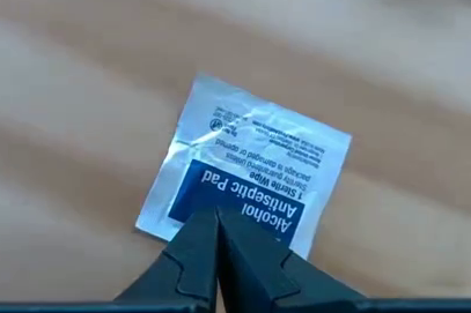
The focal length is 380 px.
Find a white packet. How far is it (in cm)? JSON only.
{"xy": [255, 158], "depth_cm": 11.5}
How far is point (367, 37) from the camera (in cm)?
12.6
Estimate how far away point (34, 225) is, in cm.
10.7
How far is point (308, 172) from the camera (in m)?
0.116
